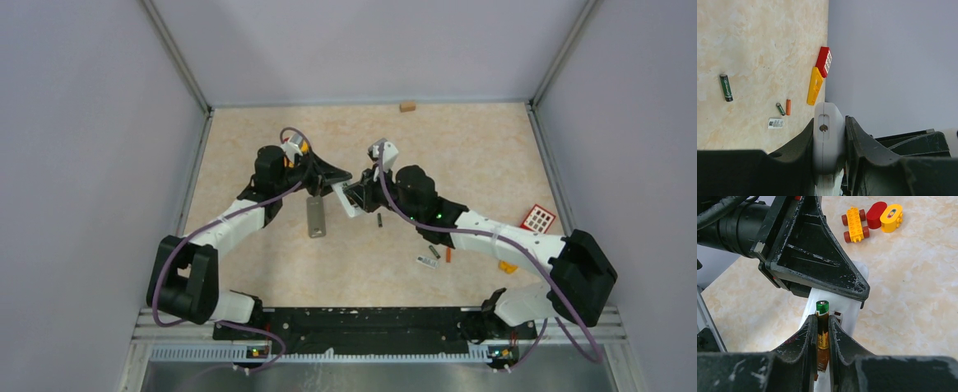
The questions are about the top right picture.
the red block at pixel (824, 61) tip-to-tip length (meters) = 0.105
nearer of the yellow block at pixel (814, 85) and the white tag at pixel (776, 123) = white tag
